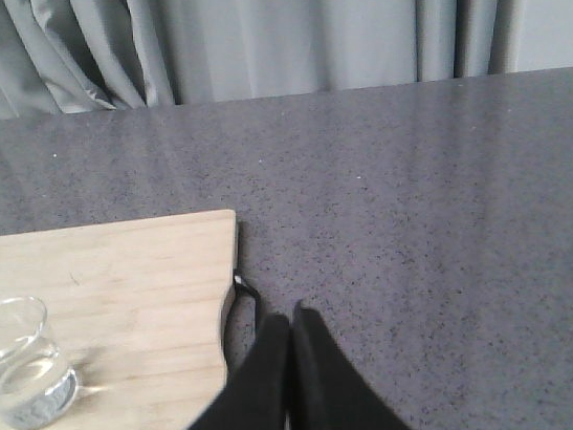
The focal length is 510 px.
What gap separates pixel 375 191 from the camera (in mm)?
493

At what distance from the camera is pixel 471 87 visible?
0.67m

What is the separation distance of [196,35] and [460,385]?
0.58 m

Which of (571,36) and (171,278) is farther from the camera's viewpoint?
(571,36)

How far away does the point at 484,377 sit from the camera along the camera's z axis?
31.0 centimetres

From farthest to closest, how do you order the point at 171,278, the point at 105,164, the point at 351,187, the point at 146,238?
the point at 105,164 > the point at 351,187 > the point at 146,238 > the point at 171,278

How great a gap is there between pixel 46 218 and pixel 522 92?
57.0 cm

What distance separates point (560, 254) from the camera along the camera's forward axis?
39.0 centimetres

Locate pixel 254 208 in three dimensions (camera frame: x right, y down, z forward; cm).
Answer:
(-3.1, -0.7, 49.3)

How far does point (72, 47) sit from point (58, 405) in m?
0.53

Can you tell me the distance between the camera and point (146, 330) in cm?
34.8

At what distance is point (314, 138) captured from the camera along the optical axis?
601mm

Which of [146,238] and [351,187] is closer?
[146,238]

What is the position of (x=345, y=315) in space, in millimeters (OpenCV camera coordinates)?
(42, 71, 364)

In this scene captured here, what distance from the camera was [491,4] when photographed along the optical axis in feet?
2.16

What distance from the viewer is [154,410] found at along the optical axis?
296mm

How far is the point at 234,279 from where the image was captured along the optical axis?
0.39m

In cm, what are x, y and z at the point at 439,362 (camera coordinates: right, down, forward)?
(9.6, 9.2, 32.3)

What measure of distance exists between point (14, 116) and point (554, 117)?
0.72m

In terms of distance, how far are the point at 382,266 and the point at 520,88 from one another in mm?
390

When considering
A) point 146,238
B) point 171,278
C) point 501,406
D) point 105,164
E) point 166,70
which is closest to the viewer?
point 501,406

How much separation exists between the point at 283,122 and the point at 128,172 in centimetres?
19.9

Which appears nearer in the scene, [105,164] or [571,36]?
[105,164]
